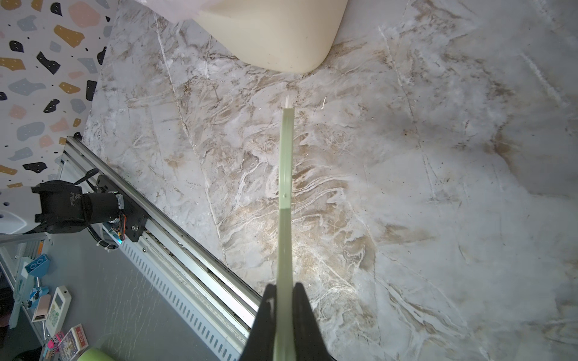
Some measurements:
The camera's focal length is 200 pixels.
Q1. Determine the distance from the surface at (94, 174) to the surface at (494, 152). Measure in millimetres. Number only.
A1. 763

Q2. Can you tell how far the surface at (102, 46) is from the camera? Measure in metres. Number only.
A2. 0.582

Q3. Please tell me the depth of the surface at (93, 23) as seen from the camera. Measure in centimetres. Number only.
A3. 55.0

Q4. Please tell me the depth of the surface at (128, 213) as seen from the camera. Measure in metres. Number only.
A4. 0.466

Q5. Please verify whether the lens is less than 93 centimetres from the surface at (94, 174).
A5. Yes

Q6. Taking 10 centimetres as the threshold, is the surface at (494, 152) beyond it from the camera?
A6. Yes

